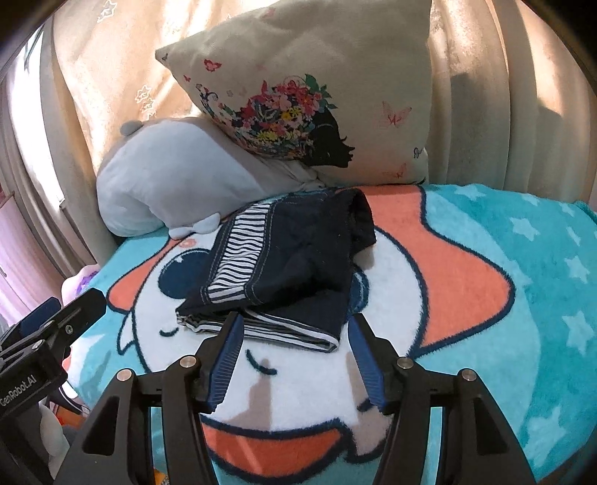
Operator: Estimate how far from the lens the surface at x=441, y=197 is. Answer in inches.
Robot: 10.5 inches
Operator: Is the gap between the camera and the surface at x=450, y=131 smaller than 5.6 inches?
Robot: Nope
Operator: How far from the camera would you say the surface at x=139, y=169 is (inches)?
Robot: 11.1 inches
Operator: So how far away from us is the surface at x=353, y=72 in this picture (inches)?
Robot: 7.1 inches
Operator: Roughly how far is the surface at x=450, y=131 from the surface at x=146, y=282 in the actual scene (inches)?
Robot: 19.7 inches
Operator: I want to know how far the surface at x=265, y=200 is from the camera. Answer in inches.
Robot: 13.9 inches
